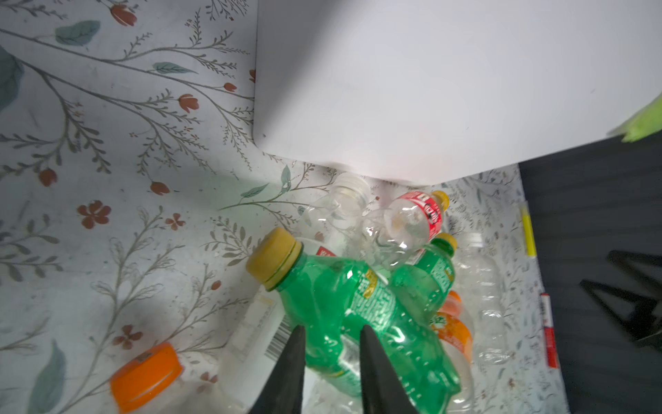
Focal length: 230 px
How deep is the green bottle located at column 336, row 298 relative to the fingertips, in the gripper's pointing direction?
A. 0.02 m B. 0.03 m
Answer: B.
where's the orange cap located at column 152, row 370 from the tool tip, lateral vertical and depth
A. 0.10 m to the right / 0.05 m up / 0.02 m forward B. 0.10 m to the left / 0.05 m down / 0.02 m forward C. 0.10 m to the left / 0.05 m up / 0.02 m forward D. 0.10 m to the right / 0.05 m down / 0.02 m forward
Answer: B.
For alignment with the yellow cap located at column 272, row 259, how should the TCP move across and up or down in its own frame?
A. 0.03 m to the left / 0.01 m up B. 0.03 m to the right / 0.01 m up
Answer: A.
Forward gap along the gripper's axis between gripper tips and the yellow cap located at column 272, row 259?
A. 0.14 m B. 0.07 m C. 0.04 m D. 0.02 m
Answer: C.
